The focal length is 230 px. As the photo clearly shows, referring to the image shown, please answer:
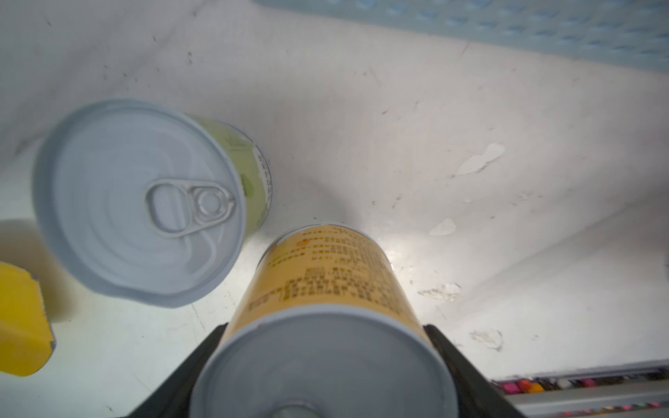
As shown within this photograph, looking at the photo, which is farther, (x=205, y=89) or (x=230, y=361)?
(x=205, y=89)

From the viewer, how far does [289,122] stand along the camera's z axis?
0.140 m

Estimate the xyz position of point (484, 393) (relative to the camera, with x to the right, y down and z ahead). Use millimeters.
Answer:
(42, 47, 63)

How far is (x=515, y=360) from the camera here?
0.189 m

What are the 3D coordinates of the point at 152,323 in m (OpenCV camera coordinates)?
(-0.123, 0.077, 0.164)

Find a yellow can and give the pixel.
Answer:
(18, 317)

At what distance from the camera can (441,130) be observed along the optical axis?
146mm

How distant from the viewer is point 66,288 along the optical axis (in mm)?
155

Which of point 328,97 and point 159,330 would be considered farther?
point 159,330

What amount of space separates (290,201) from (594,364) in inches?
11.05

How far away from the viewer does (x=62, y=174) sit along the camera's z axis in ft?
0.270

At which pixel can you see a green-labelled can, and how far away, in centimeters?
(138, 202), 8.7 centimeters

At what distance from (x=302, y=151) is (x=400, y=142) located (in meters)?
0.061

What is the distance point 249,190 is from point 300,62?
0.081 meters

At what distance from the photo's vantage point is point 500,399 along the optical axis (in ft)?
0.201

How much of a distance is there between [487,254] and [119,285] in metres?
0.209

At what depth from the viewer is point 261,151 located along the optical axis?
143 mm

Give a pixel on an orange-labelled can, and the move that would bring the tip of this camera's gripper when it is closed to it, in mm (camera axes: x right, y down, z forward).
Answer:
(326, 276), offset (-1, -30, -23)

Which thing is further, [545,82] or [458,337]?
[458,337]

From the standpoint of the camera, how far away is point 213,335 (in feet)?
0.282
